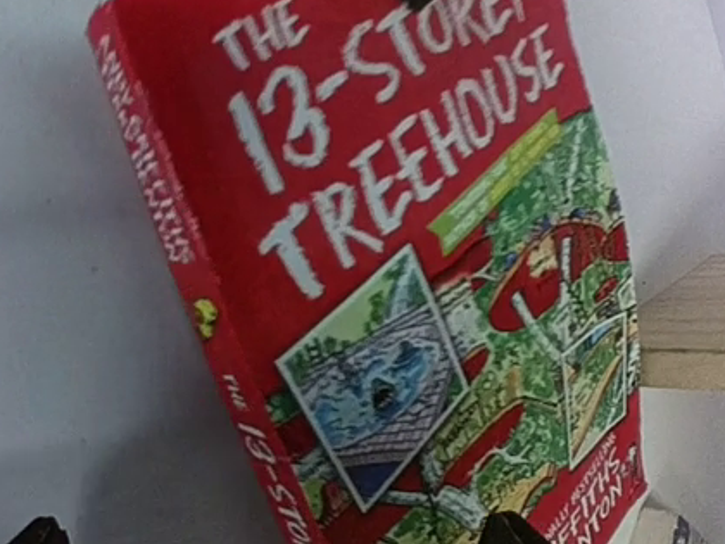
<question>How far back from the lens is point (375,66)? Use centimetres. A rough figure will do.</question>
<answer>11 centimetres</answer>
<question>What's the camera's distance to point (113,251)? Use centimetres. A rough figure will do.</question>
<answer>10 centimetres</answer>
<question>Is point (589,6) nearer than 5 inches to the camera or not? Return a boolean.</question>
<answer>False</answer>
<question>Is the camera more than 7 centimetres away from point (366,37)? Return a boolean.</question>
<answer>True</answer>
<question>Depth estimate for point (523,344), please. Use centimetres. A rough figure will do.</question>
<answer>15 centimetres</answer>
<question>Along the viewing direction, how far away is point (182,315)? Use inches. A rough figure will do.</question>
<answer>4 inches</answer>
